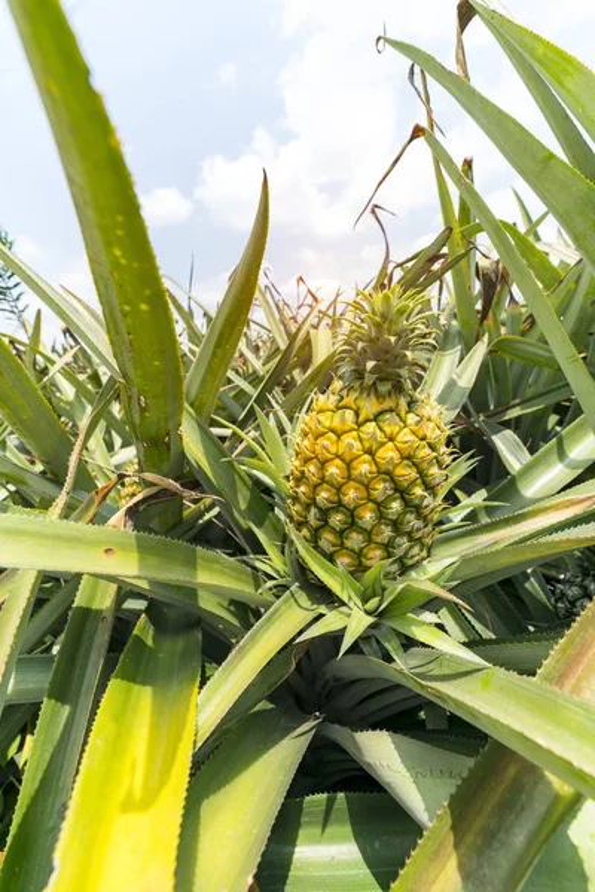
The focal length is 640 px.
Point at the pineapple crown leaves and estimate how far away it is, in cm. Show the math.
Pixel: (386, 341)
Endpoints: (360, 388), (412, 290)
Span in the image = sqrt((412 - 360)**2 + (388 - 290)**2) = 111 px
True span ~ 8.5 cm
Distance = focal length * true span / span in the image = 640 * 8.5 / 111 = 49.0 cm
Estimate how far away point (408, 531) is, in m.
0.476
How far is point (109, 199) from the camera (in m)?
0.321
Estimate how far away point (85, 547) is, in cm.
38.1
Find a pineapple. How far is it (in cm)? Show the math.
Pixel: (374, 442)
Endpoints: (356, 576), (391, 287)
Span in the image = sqrt((391 - 356)**2 + (576 - 287)**2) = 291 px
True span ~ 21.8 cm
Distance = focal length * true span / span in the image = 640 * 21.8 / 291 = 47.9 cm
